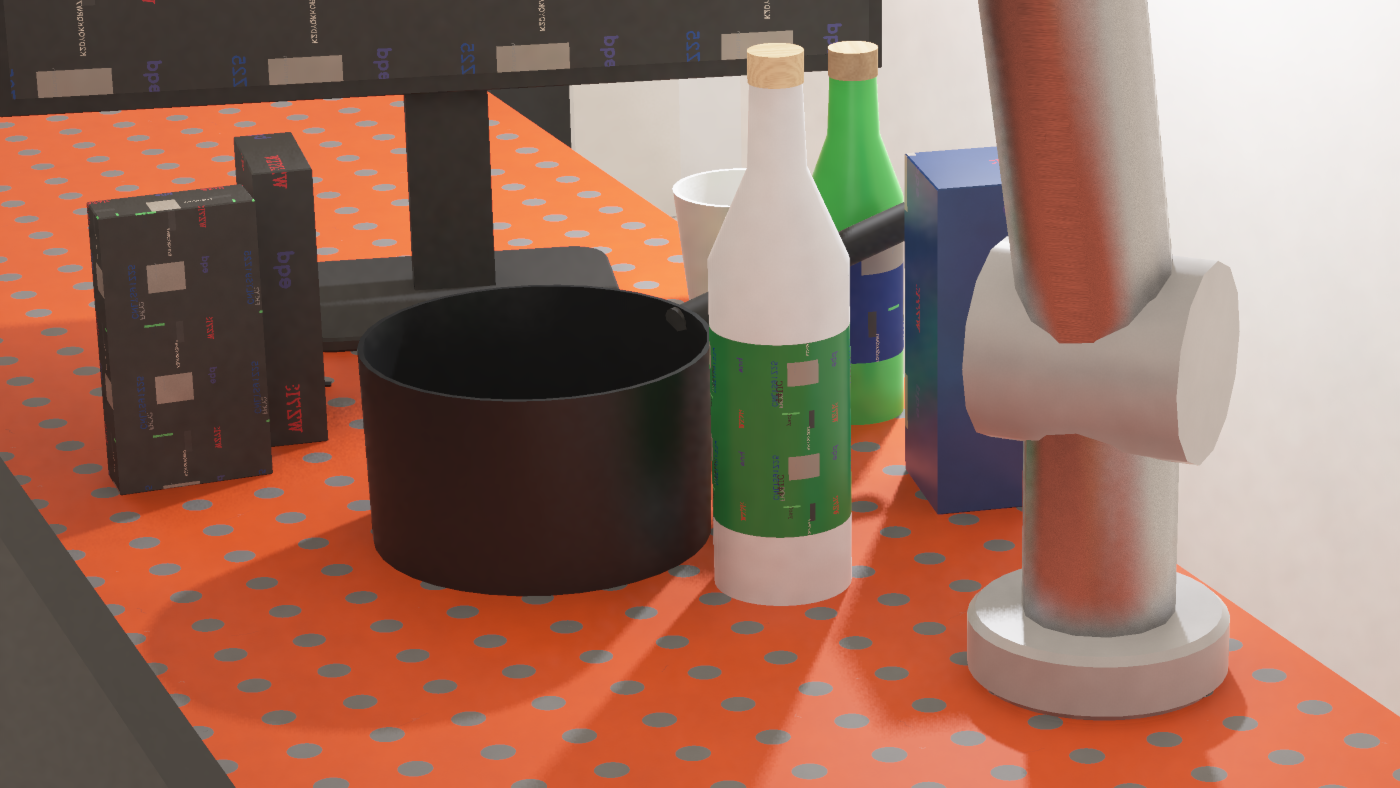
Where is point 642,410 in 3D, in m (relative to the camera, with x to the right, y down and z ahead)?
(-0.031, 0.009, 2.008)

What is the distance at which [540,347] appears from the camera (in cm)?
218.0

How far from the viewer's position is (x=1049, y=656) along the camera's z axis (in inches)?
73.00

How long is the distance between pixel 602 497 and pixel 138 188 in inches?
34.47

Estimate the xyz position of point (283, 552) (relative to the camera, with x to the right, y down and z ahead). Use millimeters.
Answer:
(-236, 90, 2093)

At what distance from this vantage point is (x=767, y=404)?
6.452 feet

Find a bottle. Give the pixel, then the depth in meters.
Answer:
(780, 362), 1.958 meters

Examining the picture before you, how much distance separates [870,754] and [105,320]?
578mm

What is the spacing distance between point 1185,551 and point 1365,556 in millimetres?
250

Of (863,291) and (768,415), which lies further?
(863,291)

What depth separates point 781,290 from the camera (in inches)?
76.54

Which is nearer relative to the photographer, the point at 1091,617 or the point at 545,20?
the point at 1091,617

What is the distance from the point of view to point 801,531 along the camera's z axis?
1.992 metres

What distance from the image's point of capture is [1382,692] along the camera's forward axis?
2492 millimetres

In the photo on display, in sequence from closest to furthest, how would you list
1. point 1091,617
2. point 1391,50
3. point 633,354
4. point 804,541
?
1. point 1091,617
2. point 804,541
3. point 633,354
4. point 1391,50

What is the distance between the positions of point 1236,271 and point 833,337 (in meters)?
0.693

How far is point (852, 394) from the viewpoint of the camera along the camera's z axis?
226.0cm

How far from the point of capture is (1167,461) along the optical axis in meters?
1.854
